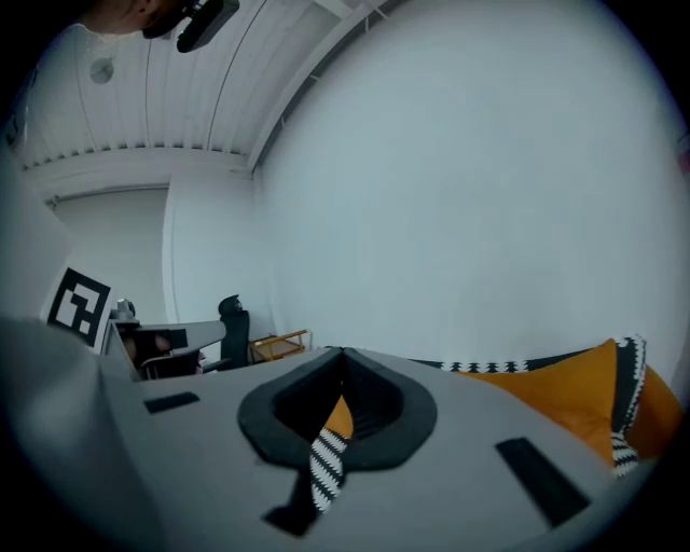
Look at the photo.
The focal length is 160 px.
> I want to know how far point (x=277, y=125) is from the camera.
4.4 feet.
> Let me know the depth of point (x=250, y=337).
It's roughly 4.6 feet from the lens.
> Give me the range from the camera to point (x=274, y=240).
The depth is 4.8 feet.
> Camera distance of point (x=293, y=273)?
4.1 feet.
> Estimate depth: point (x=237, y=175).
About 5.3 feet from the camera.
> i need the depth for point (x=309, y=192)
Somewhere near 3.3 feet.
